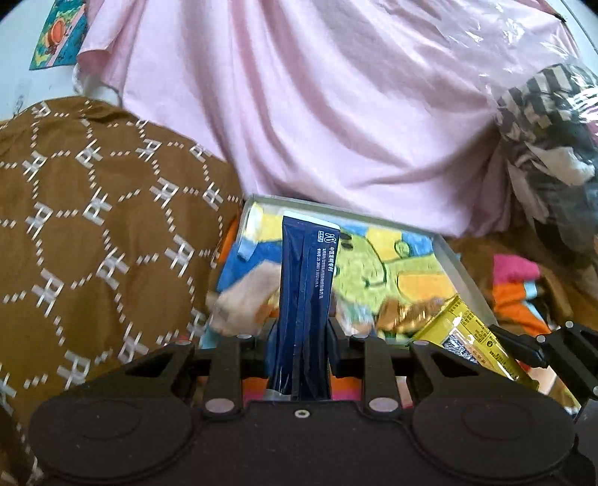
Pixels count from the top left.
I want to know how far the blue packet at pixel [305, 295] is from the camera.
16.6 centimeters

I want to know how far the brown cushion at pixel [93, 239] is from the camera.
21.2 centimeters

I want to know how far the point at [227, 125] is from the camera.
38.7 centimeters

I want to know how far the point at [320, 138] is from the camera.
44.4 centimeters

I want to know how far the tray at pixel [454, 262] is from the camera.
43.7 centimeters

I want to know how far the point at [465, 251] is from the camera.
46.8 centimeters

